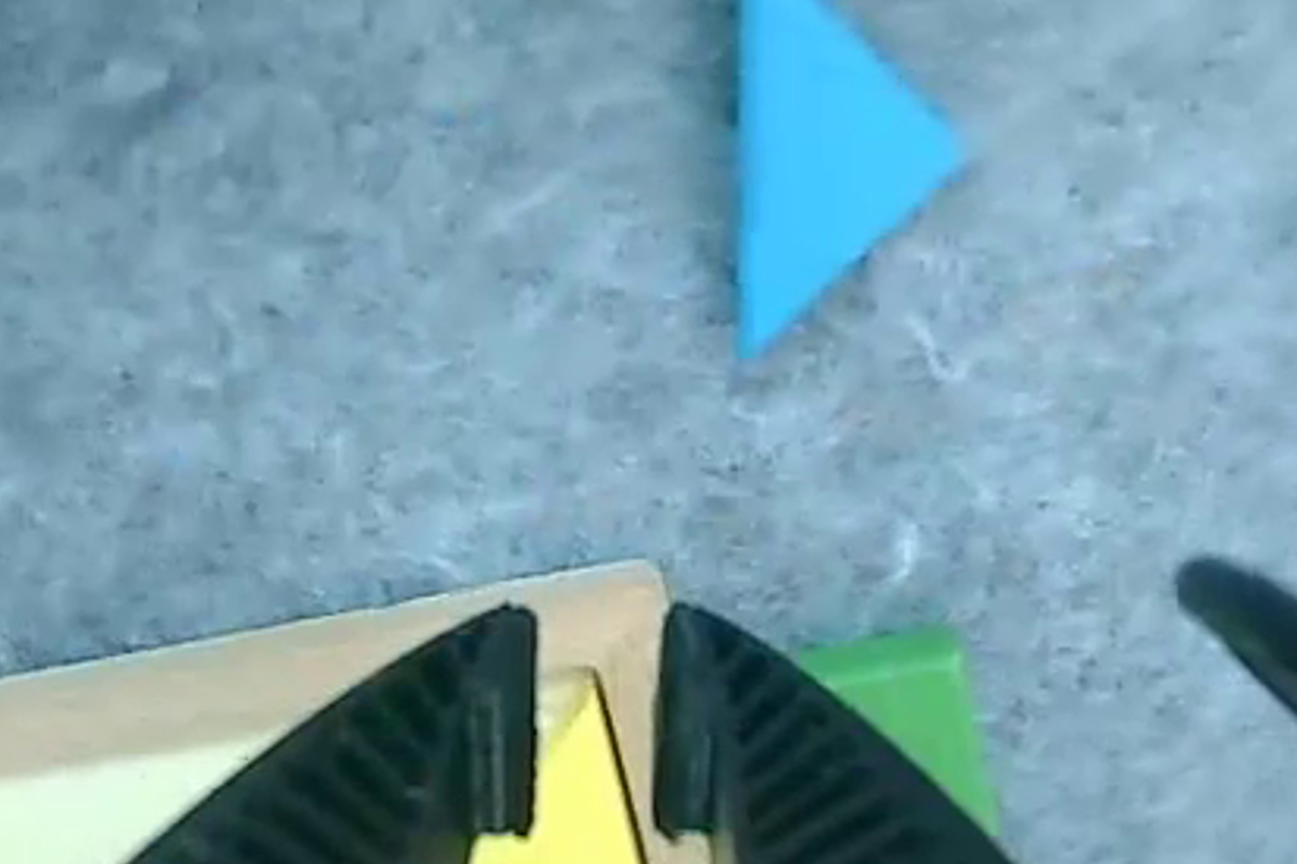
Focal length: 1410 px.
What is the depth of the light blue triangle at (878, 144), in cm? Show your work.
Real span ~ 2.3 cm
Opposite edges: (739, 144), (959, 144)
Span in pixels = 959 - 739 = 220 px
Distance from the camera = focal length * real span / span in pixels = 1410 * 2.3 / 220 = 14.7 cm
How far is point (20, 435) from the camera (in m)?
0.18
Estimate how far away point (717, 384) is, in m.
0.17
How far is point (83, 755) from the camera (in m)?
0.19
